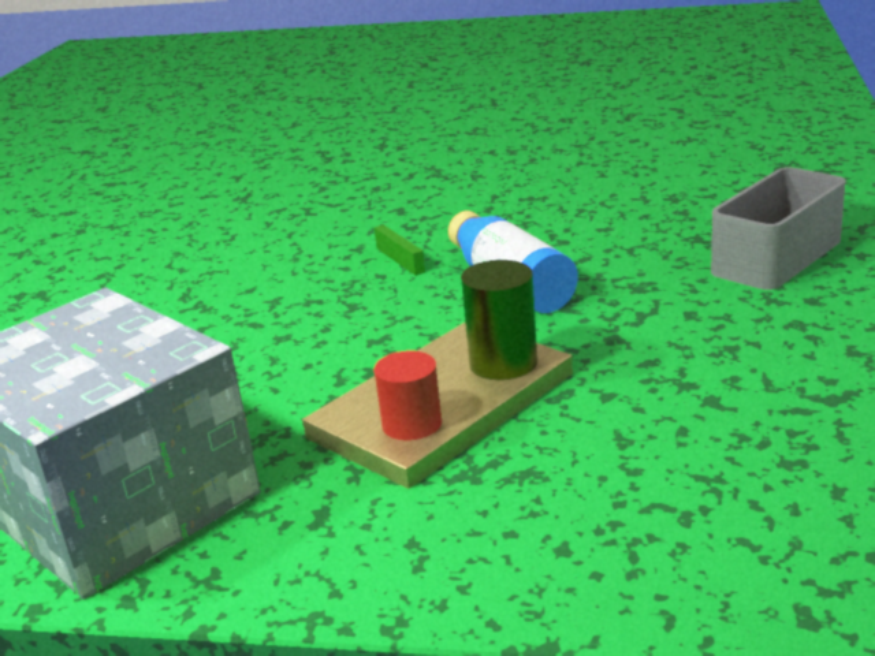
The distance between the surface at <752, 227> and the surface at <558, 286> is 5.7 inches.
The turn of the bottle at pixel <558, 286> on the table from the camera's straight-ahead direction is 25°.
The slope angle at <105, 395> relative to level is 0°.
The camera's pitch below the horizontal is 28°.
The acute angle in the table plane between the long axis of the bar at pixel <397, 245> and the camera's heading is 27°.
